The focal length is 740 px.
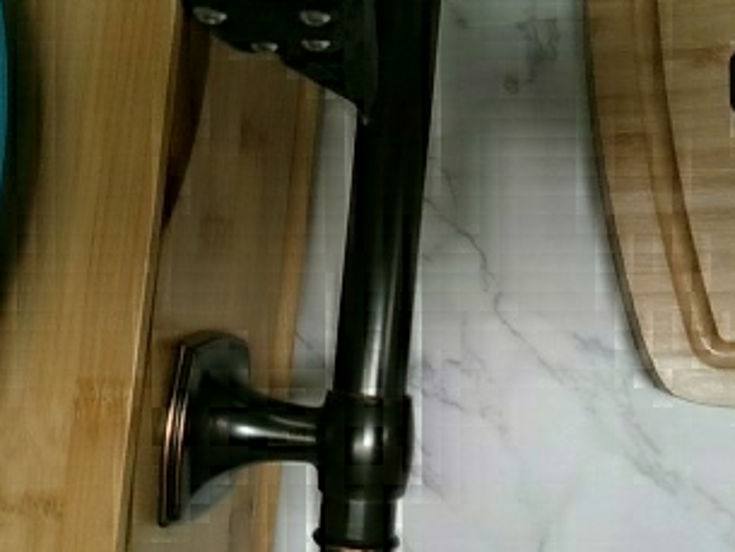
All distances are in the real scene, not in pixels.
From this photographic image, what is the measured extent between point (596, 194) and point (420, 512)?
143mm

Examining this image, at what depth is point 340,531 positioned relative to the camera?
0.21 m

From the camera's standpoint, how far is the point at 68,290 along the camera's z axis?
0.18 m

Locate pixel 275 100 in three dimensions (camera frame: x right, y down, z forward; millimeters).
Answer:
(-32, -62, 263)

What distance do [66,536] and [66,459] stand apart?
0.69 inches

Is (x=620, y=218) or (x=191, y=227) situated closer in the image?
(x=191, y=227)

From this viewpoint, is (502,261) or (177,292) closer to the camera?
(177,292)

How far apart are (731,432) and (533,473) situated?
0.245 feet

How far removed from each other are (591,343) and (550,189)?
62 mm

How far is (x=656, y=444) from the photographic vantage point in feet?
0.91

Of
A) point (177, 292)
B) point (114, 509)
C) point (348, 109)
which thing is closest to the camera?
point (114, 509)

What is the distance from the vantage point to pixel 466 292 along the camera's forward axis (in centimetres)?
29.5

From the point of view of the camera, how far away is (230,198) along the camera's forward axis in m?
0.23

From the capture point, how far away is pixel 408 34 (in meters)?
0.21

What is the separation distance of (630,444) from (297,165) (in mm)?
166

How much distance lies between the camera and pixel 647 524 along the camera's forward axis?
277mm

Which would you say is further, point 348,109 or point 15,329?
point 348,109

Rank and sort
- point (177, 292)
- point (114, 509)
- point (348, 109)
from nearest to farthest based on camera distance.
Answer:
point (114, 509), point (177, 292), point (348, 109)

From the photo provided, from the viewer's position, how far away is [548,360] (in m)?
0.29

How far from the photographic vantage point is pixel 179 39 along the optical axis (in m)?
0.18

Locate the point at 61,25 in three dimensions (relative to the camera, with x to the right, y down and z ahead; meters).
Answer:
(-0.075, -0.062, 0.187)

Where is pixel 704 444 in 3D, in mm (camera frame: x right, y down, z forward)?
(126, 63, 274)

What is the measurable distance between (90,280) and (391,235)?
0.260 ft
